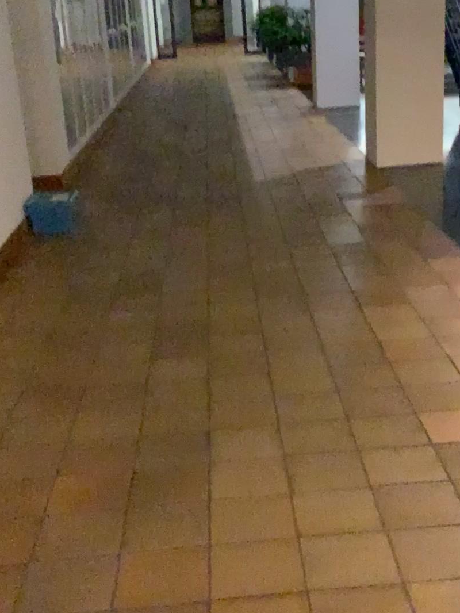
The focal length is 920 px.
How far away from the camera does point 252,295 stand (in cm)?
481

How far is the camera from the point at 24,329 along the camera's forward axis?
4484 millimetres

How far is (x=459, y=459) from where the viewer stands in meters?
2.98

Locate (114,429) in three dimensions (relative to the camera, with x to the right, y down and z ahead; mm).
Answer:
(-422, 451, 3400)

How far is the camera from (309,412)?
343cm

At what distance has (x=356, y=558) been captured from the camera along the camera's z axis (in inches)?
98.3

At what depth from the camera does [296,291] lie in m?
4.82

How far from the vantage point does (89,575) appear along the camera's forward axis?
8.25 ft

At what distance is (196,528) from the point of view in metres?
2.71

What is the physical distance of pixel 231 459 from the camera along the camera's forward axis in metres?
3.12
